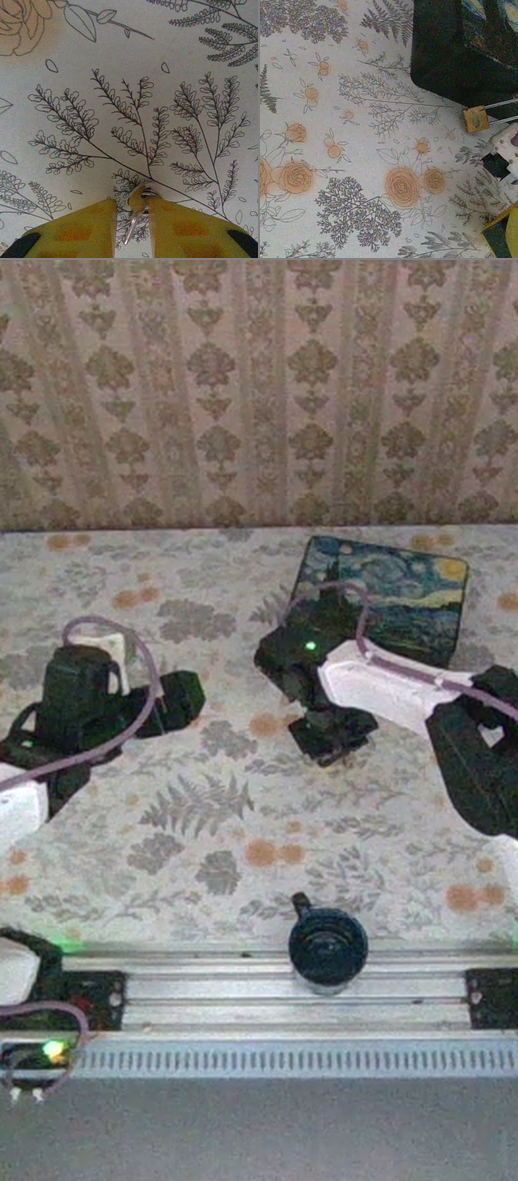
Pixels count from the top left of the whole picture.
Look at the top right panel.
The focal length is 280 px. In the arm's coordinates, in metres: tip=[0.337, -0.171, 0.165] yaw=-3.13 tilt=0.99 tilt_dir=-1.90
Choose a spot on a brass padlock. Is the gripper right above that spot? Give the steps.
Brass padlock: at (476, 118)
Where the gripper would land: (278, 245)
Error right in the picture ≈ 0.212 m
Error up in the picture ≈ 0.140 m
Picture right, in the arm's axes = (cos(yaw), sin(yaw)) = (cos(-3.13), sin(-3.13)) = (-1.000, -0.012)
Picture up, in the arm's axes = (-sin(yaw), cos(yaw)) = (0.012, -1.000)
Move = error right × picture right + error up × picture up = 0.212 × (-1.000, -0.012) + 0.140 × (0.012, -1.000) = (-0.210, -0.143) m
Target = tip + move = (0.337, -0.171) + (-0.210, -0.143) = (0.127, -0.314) m
Length of the move = √((-0.210)² + (-0.143)²) = 0.254 m
Lined up (within 0.02 m)? 0.254 ≥ 0.02, so no
